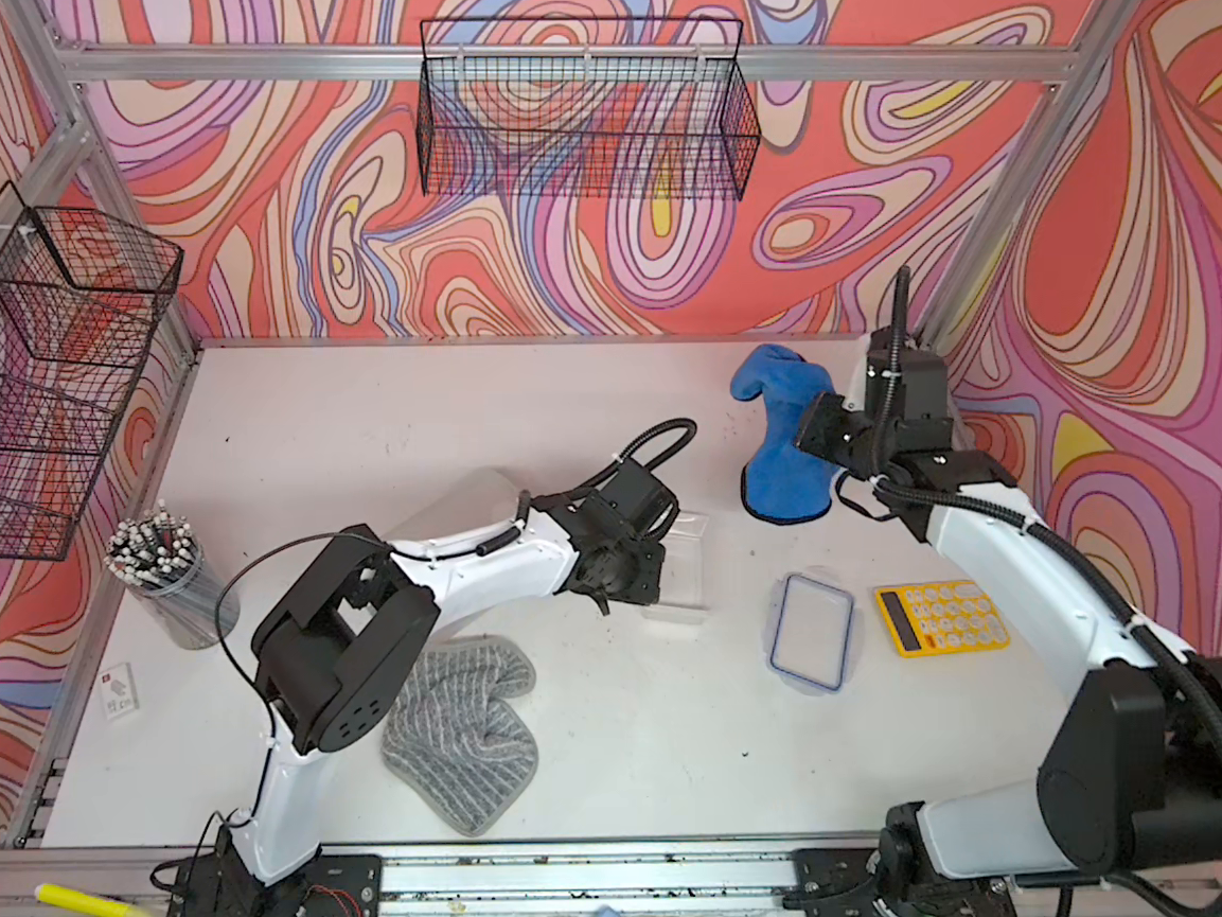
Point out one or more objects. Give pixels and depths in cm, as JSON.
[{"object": "cup of pens", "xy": [167, 556], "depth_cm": 78.5}]
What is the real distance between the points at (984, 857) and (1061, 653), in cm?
20.5
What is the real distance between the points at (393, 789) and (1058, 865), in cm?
58.3
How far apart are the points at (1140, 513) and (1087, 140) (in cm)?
44.0
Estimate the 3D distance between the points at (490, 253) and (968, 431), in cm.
76.6
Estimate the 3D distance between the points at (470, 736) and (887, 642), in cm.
49.5
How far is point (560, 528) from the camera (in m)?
0.664
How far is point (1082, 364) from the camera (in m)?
0.919
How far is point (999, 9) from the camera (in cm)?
88.8
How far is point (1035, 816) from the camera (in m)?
0.512
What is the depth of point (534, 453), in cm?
105.1
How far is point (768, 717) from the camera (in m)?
0.868
